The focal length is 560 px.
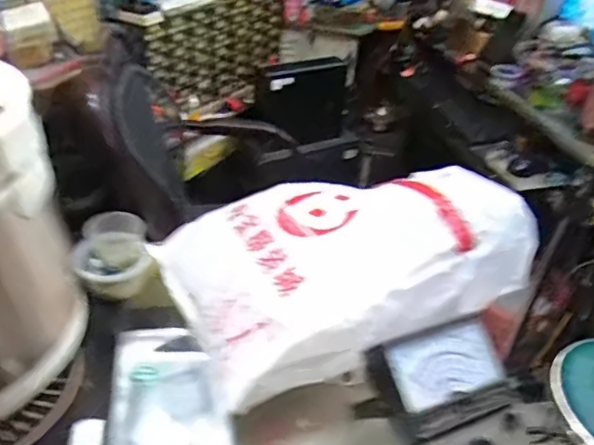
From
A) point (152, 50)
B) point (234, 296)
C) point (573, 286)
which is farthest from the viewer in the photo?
point (152, 50)

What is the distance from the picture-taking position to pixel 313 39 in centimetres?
202.3

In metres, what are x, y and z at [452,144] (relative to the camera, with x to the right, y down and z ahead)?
(0.420, -0.210, 1.535)

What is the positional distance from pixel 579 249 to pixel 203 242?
3.406ft

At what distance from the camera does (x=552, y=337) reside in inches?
57.70

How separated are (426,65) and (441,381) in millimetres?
1471

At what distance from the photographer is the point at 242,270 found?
1.971 feet

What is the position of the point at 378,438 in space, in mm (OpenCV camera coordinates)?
(95, 253, 644)

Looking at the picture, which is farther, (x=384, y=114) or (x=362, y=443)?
(x=384, y=114)

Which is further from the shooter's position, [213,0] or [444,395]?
[213,0]

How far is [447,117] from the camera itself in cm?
150.6

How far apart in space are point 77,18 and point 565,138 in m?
1.26

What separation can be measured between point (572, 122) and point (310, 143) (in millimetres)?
864

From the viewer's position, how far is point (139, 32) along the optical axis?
154.0 cm

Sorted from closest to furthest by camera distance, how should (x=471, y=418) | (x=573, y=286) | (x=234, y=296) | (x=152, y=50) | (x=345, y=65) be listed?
1. (x=471, y=418)
2. (x=234, y=296)
3. (x=573, y=286)
4. (x=152, y=50)
5. (x=345, y=65)

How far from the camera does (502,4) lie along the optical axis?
5.446ft

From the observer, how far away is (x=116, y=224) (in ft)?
2.00

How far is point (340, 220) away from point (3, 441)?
1.250 feet

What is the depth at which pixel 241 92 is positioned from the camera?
6.055 feet

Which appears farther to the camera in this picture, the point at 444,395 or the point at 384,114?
the point at 384,114

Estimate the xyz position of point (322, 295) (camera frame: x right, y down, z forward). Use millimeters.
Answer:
(24, 70, 531)

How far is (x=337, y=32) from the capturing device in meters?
1.99

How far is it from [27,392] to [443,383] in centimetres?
37.7
